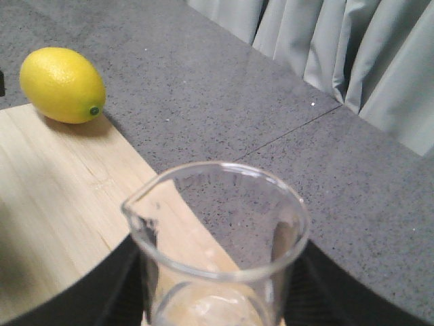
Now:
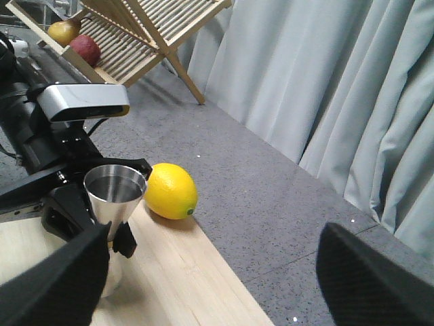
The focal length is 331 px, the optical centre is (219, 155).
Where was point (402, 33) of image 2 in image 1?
out of view
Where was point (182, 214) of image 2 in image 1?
[84, 116]
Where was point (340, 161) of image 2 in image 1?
[299, 34]
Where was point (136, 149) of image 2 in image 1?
[34, 38]
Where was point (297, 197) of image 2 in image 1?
[248, 83]
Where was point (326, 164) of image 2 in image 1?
[283, 40]
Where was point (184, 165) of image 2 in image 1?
[102, 54]
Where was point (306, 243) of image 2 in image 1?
[258, 135]
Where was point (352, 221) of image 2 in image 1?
[313, 104]
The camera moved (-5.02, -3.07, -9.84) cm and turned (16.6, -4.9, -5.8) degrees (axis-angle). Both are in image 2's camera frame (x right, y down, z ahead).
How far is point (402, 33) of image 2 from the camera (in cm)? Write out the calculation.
In image 1: out of view, so can't triangulate
Depth ≈ 53.2 cm
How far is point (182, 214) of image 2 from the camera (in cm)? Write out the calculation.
In image 1: (84, 116)
Lens distortion: small
Corrected for the turn = (84, 116) rotated by (-16.6, 4.9, 5.8) degrees = (115, 200)
Parallax in x = 115 − 182 = -67 px
Pixels from centre = 115 − 219 = -104 px
Depth = (focal length × move right − pixels from centre × move ahead) / parallax = (331 × (-5.02) − (-104) × (-9.84)) / (-67) = (-1661.62 − 1023.36) / (-67) = -2684.98 / (-67) = 40.1 cm
